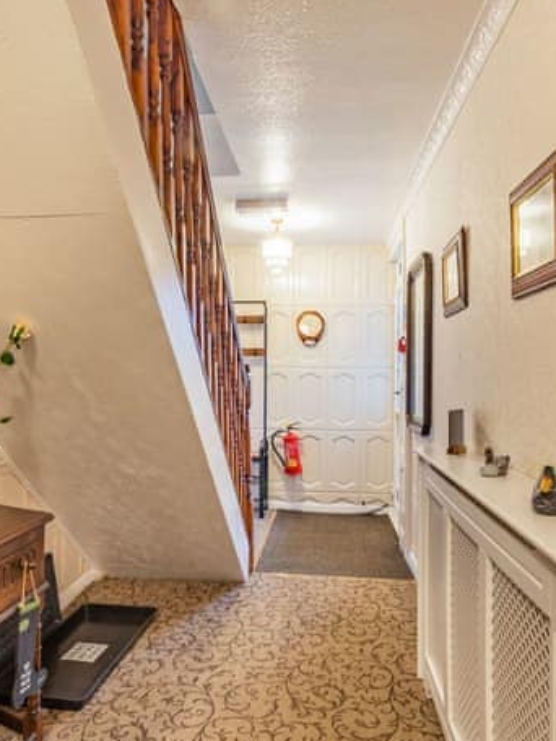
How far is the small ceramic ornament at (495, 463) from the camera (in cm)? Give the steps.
Endpoints: (490, 446), (490, 477)
Real size ≈ 9.7 cm
Apparent size = 477 - 446 = 31 px
Focal length ≈ 540 px
Depth = focal length · real size / apparent size = 540 · 9.7 / 31 = 169.0 cm
